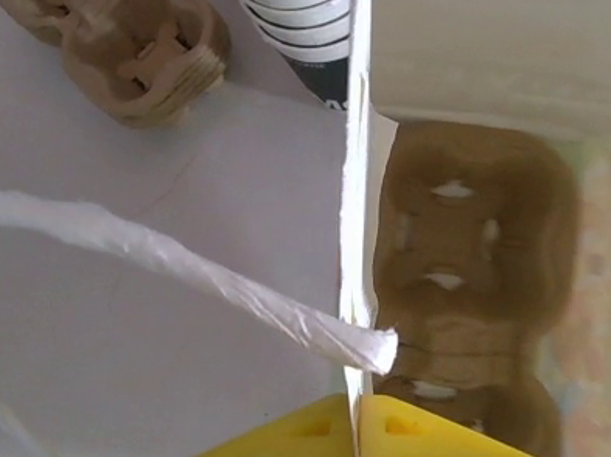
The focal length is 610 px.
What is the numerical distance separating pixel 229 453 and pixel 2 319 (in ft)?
1.50

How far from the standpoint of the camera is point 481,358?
0.717 feet

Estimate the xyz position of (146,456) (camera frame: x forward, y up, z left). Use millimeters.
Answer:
(417, -150, 104)

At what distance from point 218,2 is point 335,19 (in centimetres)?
21.4

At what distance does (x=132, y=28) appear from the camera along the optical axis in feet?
1.51

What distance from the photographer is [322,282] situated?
1.366 ft

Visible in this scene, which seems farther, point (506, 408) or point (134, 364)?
point (134, 364)

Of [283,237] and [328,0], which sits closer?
[328,0]

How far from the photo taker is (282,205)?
17.33 inches

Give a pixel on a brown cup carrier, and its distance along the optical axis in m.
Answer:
(465, 265), 0.233 m

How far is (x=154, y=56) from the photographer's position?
467mm

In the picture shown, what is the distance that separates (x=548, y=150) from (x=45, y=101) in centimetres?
44.5

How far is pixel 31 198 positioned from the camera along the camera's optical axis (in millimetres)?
494

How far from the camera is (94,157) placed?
49.4 cm

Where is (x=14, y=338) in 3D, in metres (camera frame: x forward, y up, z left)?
(0.468, -0.080, 0.213)

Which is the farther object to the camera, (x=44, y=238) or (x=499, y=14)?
(x=44, y=238)

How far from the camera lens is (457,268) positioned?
23.4 centimetres

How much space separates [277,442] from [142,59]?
17.30 inches
